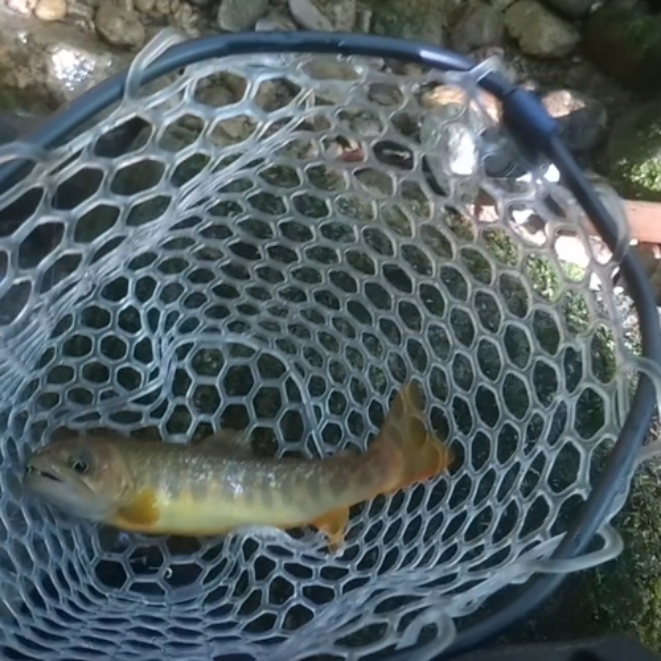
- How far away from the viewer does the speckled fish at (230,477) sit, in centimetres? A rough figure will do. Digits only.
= 81
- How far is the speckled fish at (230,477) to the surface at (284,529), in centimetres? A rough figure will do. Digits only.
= 4
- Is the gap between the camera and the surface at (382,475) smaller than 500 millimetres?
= No.
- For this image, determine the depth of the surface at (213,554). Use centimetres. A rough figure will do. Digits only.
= 84
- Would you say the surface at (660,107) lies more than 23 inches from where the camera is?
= Yes.
